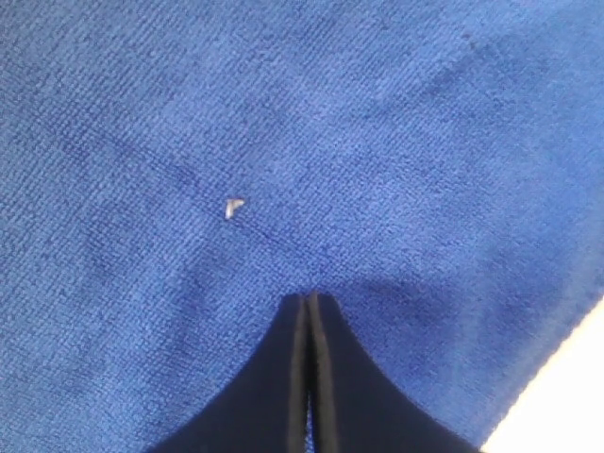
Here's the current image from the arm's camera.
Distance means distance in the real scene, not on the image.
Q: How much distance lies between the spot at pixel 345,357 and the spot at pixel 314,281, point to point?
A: Roughly 1.4 inches.
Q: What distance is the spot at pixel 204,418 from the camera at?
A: Close to 2.6 inches.
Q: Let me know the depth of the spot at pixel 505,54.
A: Somewhere near 4.9 inches.
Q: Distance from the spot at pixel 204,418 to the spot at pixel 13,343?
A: ~2.5 inches
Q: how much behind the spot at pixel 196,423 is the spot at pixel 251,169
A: The gap is 1.9 inches.
